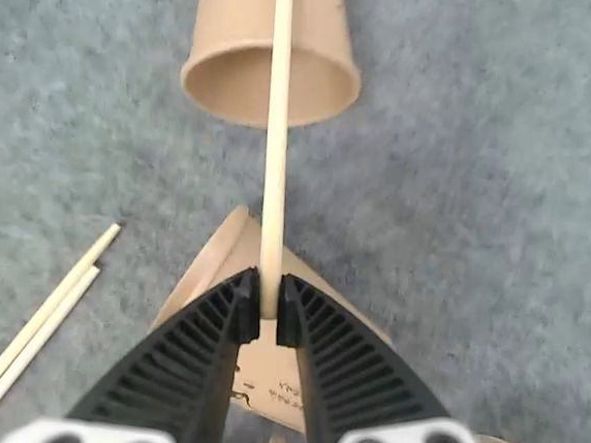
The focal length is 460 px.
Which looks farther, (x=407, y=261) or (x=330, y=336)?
(x=407, y=261)

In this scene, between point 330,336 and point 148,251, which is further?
point 148,251

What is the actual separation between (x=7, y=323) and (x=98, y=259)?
47 millimetres

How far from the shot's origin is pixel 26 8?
0.218 meters

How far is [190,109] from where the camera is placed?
0.747 feet

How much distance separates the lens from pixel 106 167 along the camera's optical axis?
0.221 metres

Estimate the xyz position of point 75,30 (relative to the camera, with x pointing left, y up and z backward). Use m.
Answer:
(0.104, 0.091, -0.221)

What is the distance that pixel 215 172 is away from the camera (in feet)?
0.749

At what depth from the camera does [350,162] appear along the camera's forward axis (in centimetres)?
23.8

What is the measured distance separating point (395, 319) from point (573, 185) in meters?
0.126

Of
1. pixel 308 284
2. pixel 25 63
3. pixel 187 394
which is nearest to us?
pixel 187 394

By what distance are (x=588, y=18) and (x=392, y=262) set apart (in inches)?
7.22

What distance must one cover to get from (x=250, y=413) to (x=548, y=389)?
0.523 ft

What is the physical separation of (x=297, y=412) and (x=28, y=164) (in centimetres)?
16.2

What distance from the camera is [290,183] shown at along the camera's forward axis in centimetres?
23.3

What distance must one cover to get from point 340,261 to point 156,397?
15.8 centimetres

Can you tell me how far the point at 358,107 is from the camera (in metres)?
0.240

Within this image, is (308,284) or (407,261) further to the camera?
(407,261)

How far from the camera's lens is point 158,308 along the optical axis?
0.728 ft

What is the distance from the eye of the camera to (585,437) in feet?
0.833

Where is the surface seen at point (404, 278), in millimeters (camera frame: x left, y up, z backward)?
(-56, -29, -241)

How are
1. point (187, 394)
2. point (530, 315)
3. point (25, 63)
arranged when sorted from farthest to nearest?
point (530, 315)
point (25, 63)
point (187, 394)

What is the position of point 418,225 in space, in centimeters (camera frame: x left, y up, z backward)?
(-6.5, -0.2, -24.3)
